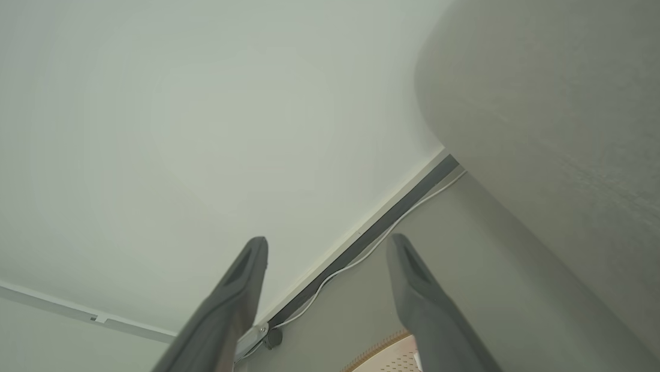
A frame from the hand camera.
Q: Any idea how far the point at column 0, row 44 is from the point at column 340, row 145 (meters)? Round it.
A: Somewhere around 0.60m.
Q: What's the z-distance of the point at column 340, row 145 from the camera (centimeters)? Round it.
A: The camera is 66cm from the point at column 340, row 145.
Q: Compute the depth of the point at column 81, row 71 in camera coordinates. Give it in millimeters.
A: The point at column 81, row 71 sits about 498mm away.
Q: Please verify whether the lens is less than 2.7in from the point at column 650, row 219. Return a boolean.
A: false
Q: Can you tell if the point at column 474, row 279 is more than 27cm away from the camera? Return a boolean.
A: true
